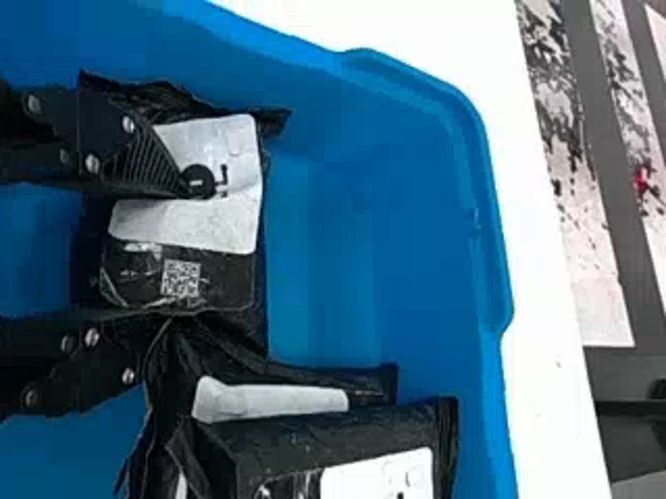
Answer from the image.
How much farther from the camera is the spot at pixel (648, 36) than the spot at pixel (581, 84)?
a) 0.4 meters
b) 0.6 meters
b

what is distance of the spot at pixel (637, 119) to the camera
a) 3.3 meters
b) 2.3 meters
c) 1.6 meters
b

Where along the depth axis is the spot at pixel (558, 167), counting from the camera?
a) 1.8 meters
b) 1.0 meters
a

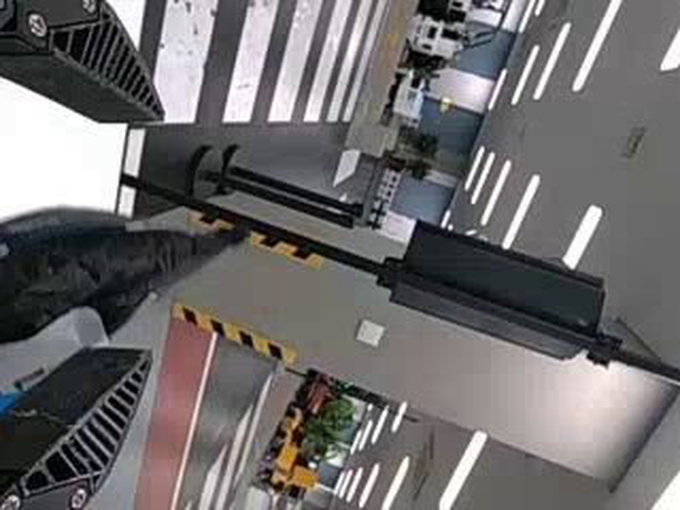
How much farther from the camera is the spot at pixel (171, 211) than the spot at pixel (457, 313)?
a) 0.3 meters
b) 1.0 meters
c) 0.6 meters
c

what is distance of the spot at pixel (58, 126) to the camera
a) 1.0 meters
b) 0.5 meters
b

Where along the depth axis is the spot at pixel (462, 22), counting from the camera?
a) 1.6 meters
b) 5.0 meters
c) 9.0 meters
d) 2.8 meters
c

